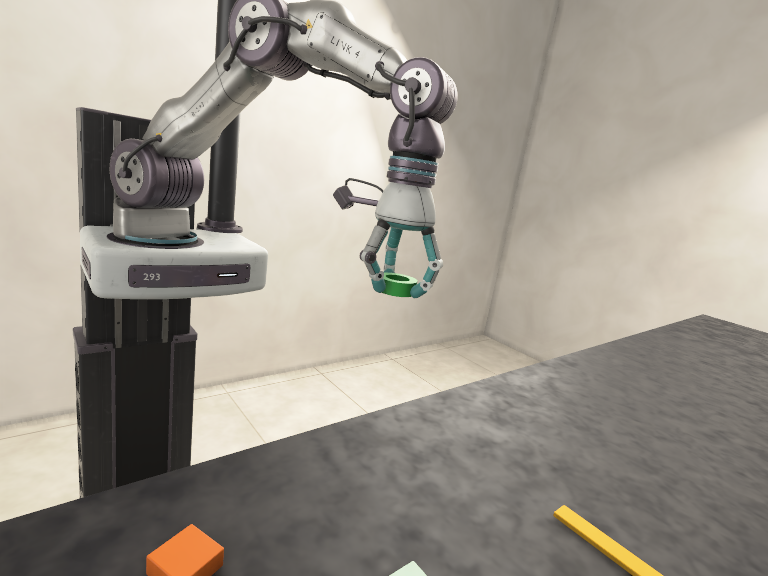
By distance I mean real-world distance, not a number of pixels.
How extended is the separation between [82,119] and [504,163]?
318.2cm

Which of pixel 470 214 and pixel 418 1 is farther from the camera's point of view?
pixel 470 214

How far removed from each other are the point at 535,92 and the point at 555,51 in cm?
31.2

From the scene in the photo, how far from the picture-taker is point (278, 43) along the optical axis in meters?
0.52

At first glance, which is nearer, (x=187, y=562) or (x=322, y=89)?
(x=187, y=562)

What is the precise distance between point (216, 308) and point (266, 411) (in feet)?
2.00

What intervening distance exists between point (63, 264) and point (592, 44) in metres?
3.55

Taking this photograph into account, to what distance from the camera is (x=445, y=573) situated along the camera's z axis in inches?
20.06

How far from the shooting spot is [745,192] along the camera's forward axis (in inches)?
97.85

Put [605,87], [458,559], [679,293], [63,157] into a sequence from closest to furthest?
[458,559], [63,157], [679,293], [605,87]

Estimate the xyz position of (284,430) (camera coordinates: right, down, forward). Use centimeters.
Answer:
(-49.3, 70.6, 212.8)

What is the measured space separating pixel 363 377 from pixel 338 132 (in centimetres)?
151.4

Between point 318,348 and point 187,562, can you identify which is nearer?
point 187,562

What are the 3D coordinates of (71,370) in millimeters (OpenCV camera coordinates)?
(-1424, 376, 1957)

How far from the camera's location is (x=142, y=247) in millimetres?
654

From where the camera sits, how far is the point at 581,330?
326.7 centimetres

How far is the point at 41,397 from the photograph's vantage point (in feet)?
6.28

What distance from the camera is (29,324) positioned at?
1809 millimetres

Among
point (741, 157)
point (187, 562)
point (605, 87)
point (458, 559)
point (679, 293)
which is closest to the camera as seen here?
point (187, 562)

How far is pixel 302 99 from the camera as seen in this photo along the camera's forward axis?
88.81 inches

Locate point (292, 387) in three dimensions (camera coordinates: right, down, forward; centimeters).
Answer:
(-54.1, 58.8, 253.9)

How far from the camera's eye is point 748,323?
250.4 cm

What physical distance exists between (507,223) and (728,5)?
1875 millimetres
